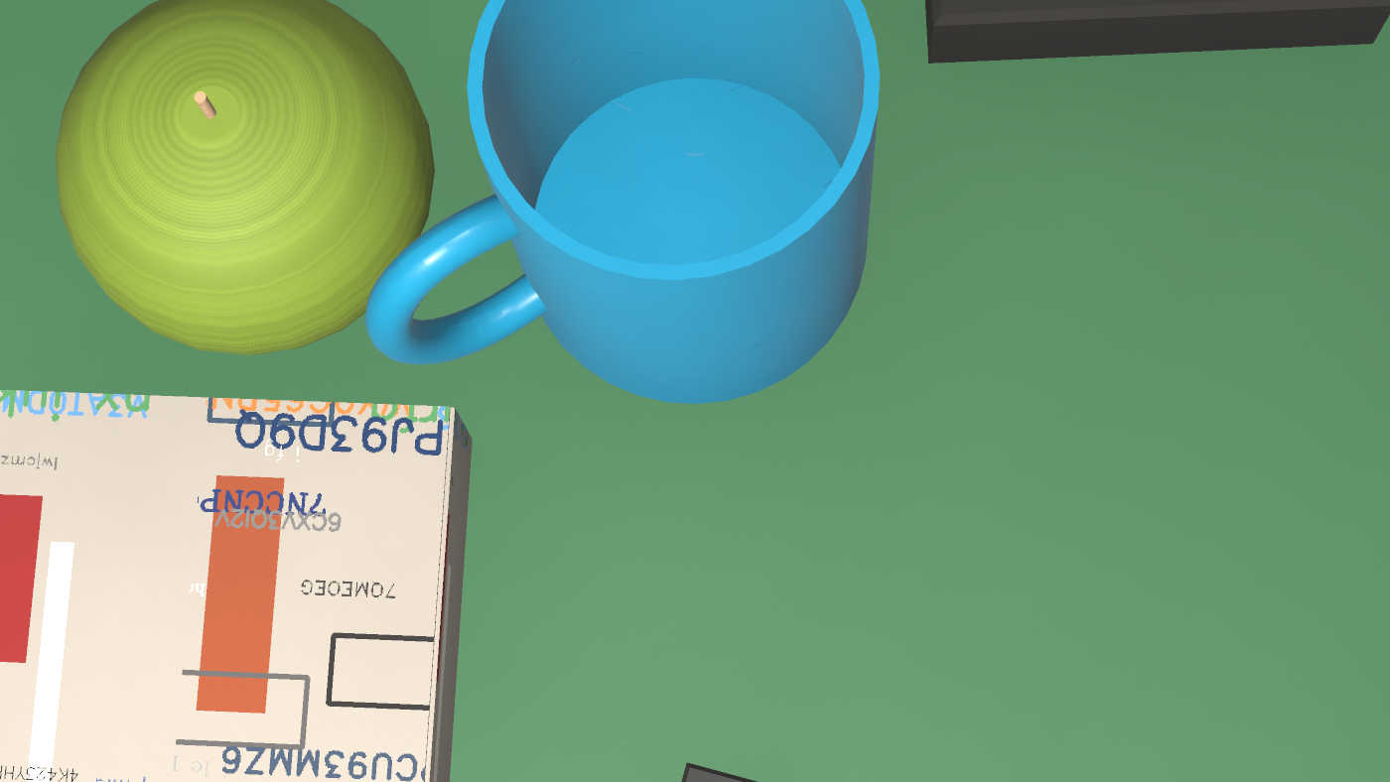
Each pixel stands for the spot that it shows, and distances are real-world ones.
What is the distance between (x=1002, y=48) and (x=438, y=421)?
0.526 feet

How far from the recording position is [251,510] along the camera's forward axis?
1.974 feet

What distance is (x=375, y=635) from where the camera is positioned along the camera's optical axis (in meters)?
0.594

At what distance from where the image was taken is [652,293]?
1.783 ft

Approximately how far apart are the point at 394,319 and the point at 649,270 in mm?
62

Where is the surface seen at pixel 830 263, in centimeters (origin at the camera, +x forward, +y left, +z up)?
(57.4, -2.8, 2.7)

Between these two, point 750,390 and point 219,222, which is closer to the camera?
point 219,222

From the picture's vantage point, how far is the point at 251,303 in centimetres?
58.8

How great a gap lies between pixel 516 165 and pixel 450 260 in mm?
60

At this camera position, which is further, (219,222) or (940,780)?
(940,780)

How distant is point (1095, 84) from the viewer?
0.652 m

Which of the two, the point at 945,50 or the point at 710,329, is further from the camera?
the point at 945,50

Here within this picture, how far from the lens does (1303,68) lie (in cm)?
65.1

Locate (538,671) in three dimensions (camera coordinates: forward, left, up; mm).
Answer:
(625, 36, -64)

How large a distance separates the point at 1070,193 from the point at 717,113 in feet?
0.280

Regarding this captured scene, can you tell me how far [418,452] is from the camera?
603 mm

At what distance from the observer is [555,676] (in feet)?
2.049

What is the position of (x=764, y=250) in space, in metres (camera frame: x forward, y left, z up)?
(0.533, -0.013, 0.027)

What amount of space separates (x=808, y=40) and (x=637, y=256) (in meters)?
0.076

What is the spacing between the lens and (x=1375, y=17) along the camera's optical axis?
63.2 cm

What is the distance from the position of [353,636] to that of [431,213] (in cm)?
11.1
